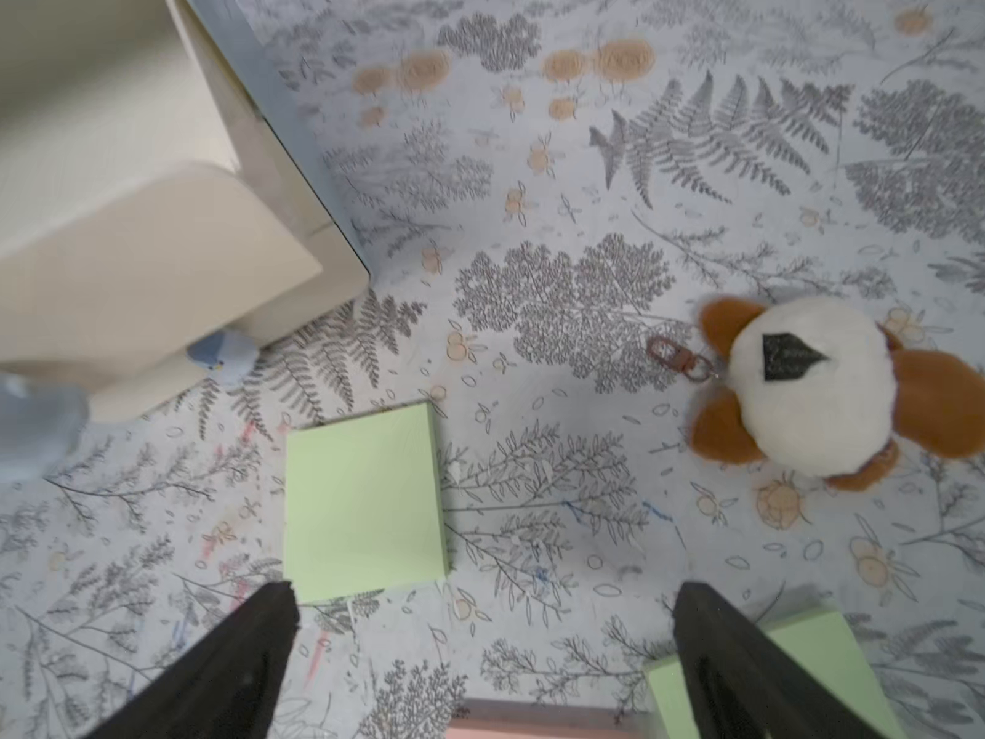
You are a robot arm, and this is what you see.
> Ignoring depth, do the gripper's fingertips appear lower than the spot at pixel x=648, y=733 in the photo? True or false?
false
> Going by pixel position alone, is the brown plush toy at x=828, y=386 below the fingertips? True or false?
false
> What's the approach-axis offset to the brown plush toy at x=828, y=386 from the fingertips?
7.8 centimetres
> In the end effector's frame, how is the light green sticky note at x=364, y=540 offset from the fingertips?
5.9 centimetres to the left, 7.0 centimetres down, 8.2 centimetres forward
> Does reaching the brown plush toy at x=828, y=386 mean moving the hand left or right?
right
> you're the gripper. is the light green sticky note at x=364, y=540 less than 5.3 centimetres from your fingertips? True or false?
false
